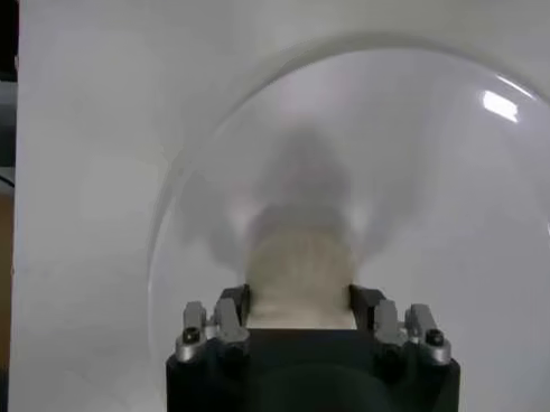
How far into the scene is the point at 98,33, counting from the camera? No need to be exact.
=> Approximately 24 centimetres
Along the viewing direction, how far away is the bun at 299,263? No need to be exact.
=> Approximately 23 centimetres
The point at 532,89 is how far from the camera? No need to be exact.
=> Approximately 26 centimetres
